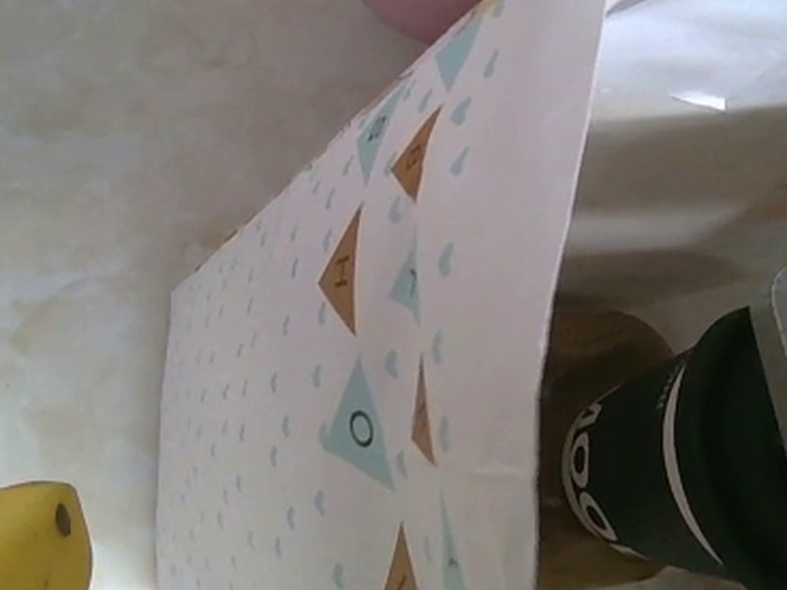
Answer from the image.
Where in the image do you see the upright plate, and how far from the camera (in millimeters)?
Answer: not in this picture
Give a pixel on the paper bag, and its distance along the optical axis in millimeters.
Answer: (x=300, y=345), 175mm
